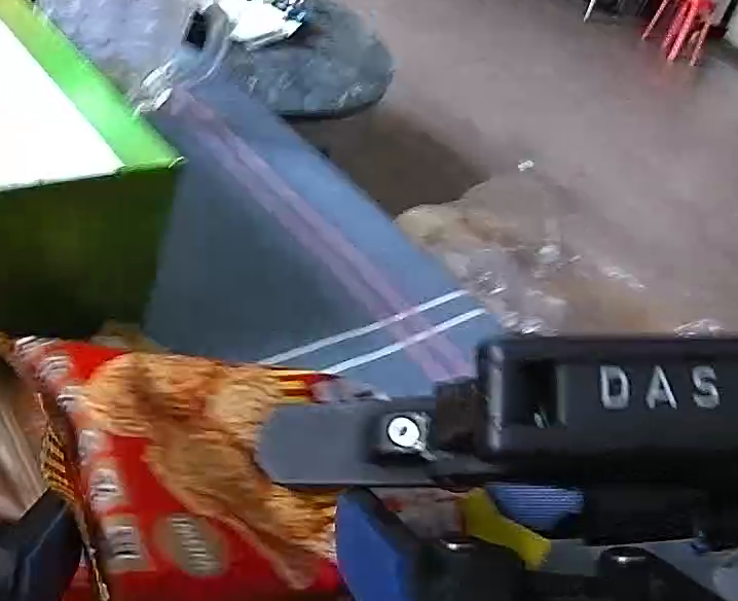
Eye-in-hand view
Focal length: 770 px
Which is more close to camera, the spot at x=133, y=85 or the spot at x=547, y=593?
Measured from the camera, the closer of the spot at x=133, y=85 and the spot at x=547, y=593 is the spot at x=547, y=593.
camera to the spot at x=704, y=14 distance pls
Judging by eye, the spot at x=704, y=14 is 13.9 ft from the camera.
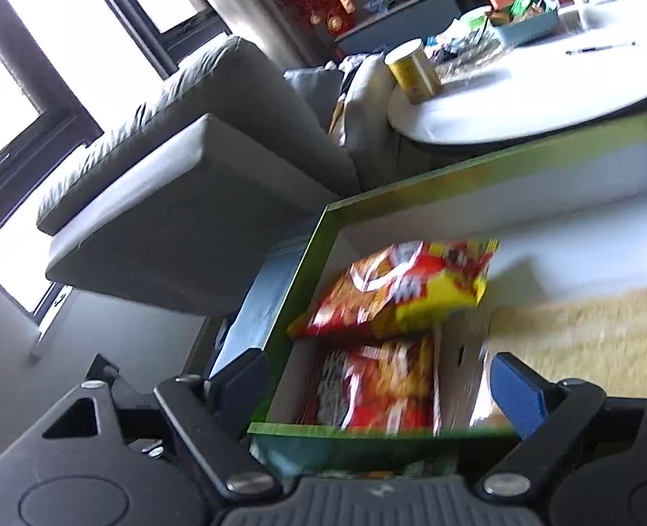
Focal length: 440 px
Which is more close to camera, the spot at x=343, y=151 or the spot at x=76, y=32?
Measured from the camera, the closer of the spot at x=343, y=151 and the spot at x=76, y=32 is the spot at x=343, y=151.
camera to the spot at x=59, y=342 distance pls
Judging by eye, the spot at x=59, y=342 is 3.3 ft from the camera.
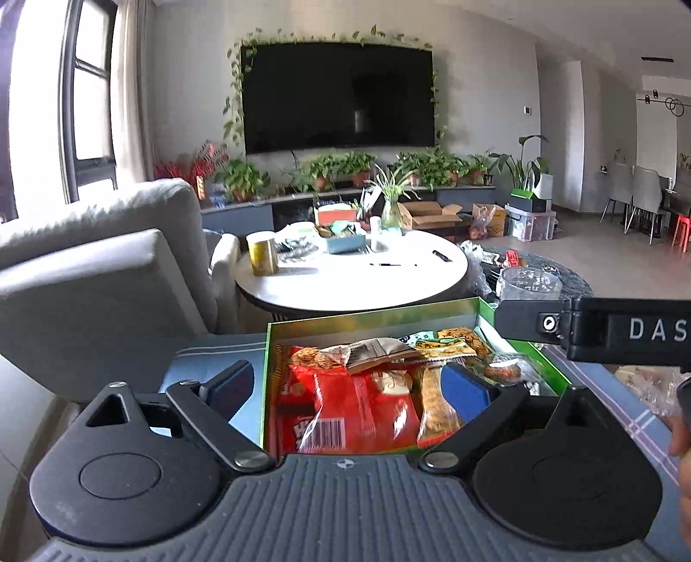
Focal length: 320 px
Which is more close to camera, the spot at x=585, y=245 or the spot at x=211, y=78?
Measured from the camera, the closer of the spot at x=585, y=245 and the spot at x=211, y=78 is the spot at x=211, y=78.
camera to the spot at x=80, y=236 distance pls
Judging by eye, the spot at x=80, y=236 is 1.3 ft from the camera.
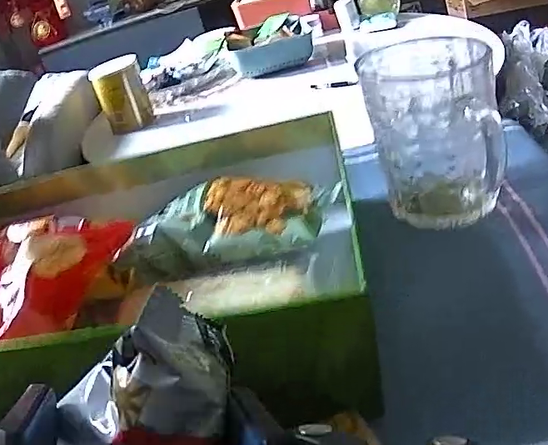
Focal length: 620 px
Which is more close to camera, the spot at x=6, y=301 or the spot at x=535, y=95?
Measured from the camera, the closer of the spot at x=6, y=301 and the spot at x=535, y=95 is the spot at x=6, y=301.
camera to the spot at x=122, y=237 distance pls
Judging by eye, the spot at x=122, y=237 is 1.2 ft from the camera.
